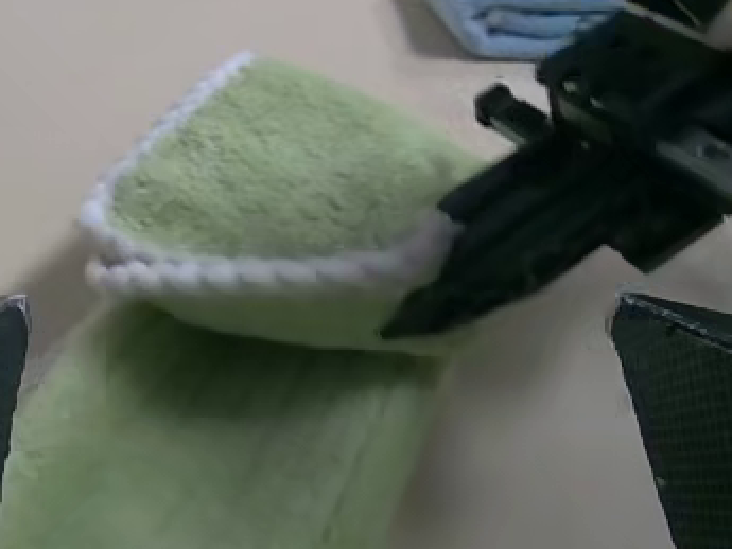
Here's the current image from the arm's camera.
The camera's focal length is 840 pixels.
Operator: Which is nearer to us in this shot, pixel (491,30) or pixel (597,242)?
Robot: pixel (597,242)
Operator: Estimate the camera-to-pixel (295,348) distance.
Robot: 24.2 cm
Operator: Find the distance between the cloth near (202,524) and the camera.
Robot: 19.1 cm
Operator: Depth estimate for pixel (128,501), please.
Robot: 19.2 cm
